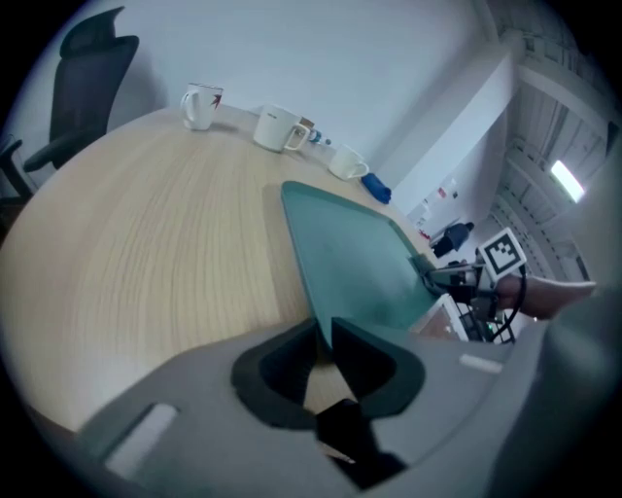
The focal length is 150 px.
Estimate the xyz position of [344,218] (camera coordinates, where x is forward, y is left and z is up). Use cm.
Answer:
(25.8, -5.4, 5.3)

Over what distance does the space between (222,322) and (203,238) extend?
7.0 cm

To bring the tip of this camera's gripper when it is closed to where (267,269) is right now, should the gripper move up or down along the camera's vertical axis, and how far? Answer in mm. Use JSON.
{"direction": "up", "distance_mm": 34}

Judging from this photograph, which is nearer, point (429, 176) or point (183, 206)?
point (183, 206)

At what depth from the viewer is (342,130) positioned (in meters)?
0.78

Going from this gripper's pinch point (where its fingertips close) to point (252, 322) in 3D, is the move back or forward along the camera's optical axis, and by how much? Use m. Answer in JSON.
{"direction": "back", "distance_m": 0.021}

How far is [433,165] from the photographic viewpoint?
0.88 meters

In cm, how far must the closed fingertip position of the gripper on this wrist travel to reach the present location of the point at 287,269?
5.2

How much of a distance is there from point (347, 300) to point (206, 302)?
0.13m

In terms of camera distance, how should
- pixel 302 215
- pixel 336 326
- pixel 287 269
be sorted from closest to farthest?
pixel 336 326, pixel 287 269, pixel 302 215

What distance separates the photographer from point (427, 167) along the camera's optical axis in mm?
892

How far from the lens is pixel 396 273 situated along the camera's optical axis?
0.753 feet

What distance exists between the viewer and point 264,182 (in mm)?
205

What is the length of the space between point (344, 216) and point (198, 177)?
23.3 cm

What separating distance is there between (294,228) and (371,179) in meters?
0.51

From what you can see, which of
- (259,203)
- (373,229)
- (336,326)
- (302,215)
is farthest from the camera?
(373,229)

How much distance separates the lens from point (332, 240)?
0.20 meters

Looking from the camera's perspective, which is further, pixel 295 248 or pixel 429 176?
pixel 429 176

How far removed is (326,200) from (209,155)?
0.705 ft

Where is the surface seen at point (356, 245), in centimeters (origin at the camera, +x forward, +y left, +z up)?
(21.8, -6.3, 0.3)

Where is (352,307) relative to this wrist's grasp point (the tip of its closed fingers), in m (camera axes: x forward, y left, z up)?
(0.037, -0.032, -0.011)

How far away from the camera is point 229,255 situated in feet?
0.36

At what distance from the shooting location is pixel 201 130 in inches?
8.51

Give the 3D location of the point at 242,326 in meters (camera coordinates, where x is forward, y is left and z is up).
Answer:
(0.085, 0.048, -0.052)

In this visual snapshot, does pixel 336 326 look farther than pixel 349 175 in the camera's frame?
No

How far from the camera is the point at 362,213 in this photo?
321 mm

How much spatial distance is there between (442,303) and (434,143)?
43.77 inches
